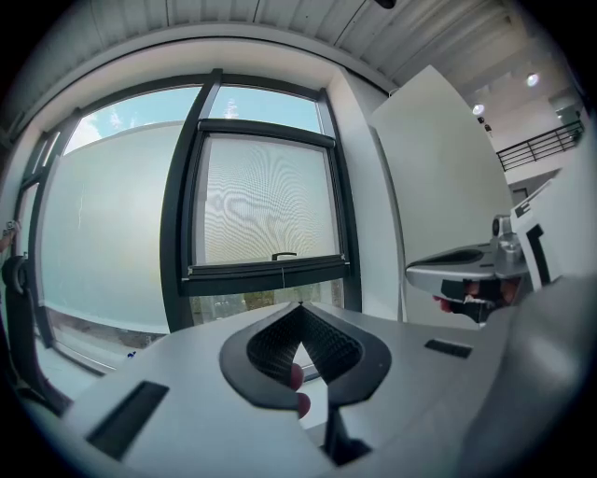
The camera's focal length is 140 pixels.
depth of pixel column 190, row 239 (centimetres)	54
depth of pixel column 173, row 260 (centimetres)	46
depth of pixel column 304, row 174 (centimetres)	84
